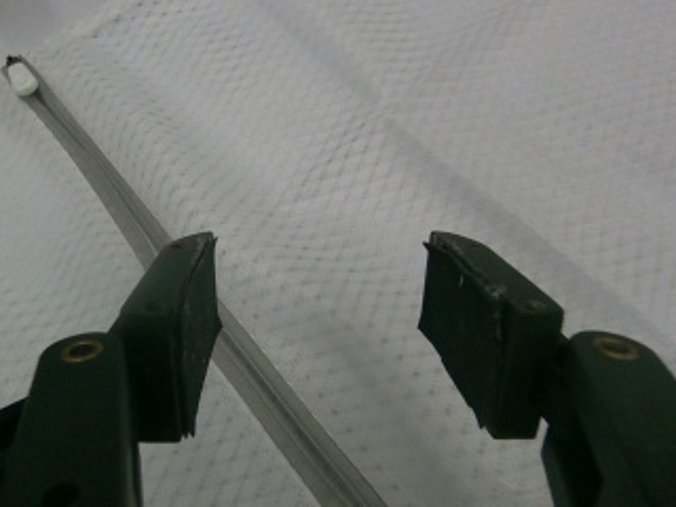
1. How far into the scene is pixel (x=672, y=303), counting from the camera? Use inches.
Somewhere near 6.5 in.
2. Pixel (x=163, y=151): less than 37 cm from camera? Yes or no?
yes
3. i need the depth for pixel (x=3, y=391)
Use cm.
Roughly 15.3 cm.
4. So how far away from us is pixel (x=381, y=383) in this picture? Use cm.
It's about 14.9 cm away.
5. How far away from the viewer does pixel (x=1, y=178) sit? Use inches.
It's 7.4 in away.
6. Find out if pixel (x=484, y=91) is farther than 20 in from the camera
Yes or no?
no
